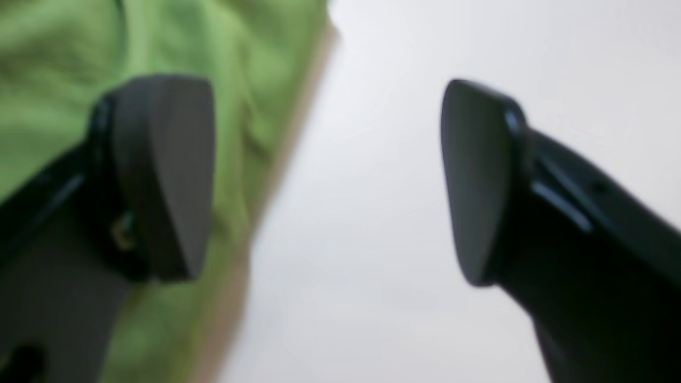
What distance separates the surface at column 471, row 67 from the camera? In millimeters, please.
251mm

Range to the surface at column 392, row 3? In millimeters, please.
257mm

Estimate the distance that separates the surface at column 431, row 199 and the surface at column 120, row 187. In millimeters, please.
165mm

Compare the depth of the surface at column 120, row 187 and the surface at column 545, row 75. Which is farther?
The surface at column 545, row 75

